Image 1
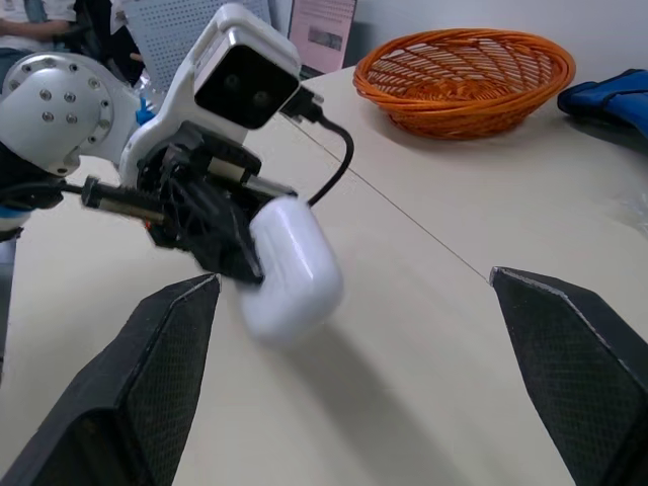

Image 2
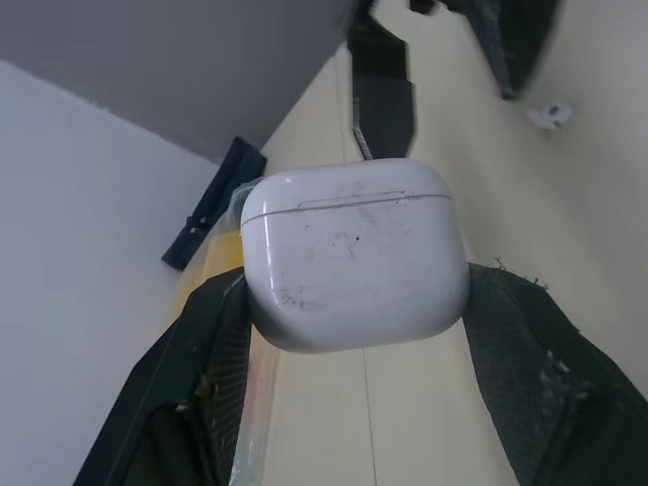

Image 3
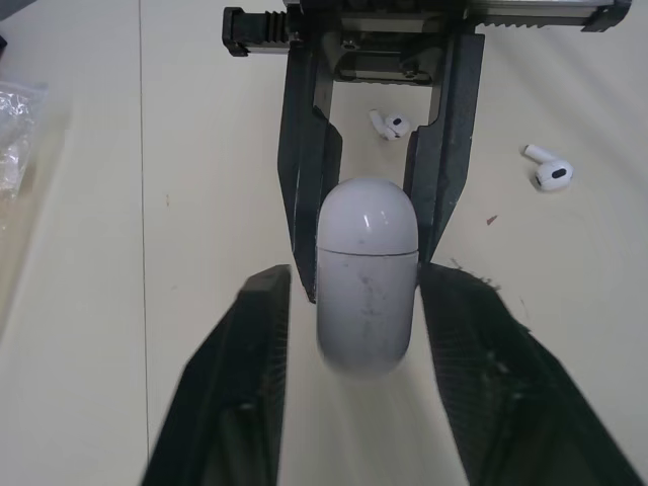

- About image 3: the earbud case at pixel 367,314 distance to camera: 3 in
